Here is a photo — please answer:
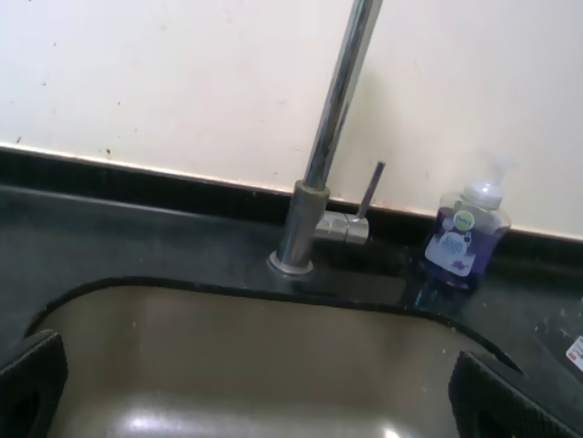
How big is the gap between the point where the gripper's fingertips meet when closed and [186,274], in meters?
0.292

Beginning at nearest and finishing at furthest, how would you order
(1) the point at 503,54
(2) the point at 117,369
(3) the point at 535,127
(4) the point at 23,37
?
1. (2) the point at 117,369
2. (4) the point at 23,37
3. (1) the point at 503,54
4. (3) the point at 535,127

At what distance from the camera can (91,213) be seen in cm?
42.6

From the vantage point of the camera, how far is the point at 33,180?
1.413 ft

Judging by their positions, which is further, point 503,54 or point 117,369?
point 503,54

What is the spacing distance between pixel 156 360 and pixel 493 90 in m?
0.488

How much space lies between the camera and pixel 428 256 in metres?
0.505

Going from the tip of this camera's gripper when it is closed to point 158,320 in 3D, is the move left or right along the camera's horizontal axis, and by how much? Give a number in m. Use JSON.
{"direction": "left", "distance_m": 0.114}

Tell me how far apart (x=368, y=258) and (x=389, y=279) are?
41 millimetres

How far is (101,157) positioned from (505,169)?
1.687 ft

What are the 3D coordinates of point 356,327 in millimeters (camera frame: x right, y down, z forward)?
(65, 110, 407)

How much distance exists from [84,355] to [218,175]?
0.250m

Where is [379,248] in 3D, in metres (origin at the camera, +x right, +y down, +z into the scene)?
(0.112, 0.039, 0.525)

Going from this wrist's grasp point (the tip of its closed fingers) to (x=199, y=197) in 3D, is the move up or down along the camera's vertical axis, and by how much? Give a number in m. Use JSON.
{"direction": "up", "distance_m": 0.061}

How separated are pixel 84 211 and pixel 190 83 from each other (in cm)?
18.5

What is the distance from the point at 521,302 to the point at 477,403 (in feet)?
1.539

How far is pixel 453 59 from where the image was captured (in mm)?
477

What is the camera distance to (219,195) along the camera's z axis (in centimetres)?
47.4

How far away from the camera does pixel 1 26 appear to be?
375 millimetres

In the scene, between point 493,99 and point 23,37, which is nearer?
point 23,37

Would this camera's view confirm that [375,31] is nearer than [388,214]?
Yes

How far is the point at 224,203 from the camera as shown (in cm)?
48.0

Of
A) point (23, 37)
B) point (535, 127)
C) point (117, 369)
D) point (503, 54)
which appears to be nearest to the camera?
point (117, 369)

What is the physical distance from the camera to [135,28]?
397 mm

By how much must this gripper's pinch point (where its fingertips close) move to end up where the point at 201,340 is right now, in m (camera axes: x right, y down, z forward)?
(-0.077, 0.077, 0.267)

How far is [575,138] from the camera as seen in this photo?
21.60 inches

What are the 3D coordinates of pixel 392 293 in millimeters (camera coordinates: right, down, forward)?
(108, 81, 439)
